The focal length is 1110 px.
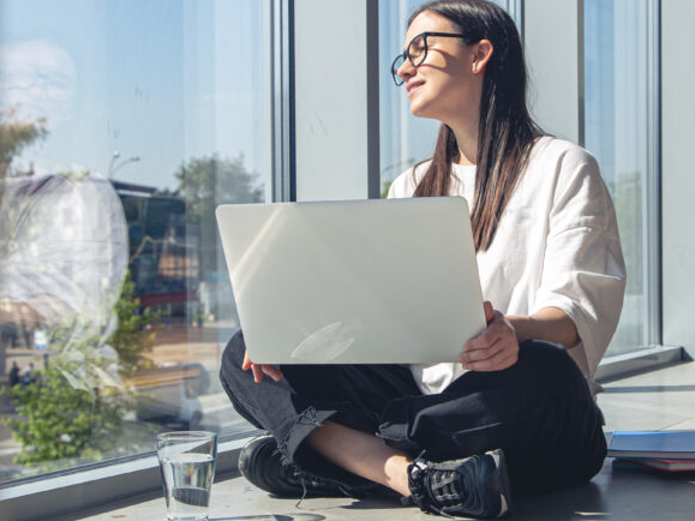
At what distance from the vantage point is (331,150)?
103 inches

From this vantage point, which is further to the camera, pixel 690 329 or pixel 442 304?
pixel 690 329

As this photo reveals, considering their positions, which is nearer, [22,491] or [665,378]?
[22,491]

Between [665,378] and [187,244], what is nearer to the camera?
[187,244]

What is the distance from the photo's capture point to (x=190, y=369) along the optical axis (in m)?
2.39

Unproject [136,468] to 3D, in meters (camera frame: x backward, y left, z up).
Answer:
(-2.13, 0.40, -0.39)

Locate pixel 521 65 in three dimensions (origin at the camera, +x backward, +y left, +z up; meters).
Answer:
(-2.09, -0.33, 0.37)

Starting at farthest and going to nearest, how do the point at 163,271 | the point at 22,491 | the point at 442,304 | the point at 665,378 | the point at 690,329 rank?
1. the point at 690,329
2. the point at 665,378
3. the point at 163,271
4. the point at 22,491
5. the point at 442,304

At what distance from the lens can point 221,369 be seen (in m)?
1.96

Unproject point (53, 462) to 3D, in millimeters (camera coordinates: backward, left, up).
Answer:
(-2082, 539, -371)

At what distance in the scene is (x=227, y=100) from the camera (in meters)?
2.49

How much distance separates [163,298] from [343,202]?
0.78 metres

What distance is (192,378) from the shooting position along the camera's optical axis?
239 cm

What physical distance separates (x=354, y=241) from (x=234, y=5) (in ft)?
3.54

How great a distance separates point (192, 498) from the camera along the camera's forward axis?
1.82 meters

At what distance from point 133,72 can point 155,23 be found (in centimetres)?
13

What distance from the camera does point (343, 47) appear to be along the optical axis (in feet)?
8.58

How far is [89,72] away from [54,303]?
0.44 meters

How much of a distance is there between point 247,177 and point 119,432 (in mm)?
663

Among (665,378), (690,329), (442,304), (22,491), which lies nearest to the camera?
(442,304)

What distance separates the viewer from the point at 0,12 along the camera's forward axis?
193cm

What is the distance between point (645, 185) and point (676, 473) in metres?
3.02

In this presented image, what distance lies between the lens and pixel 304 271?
1.69 meters
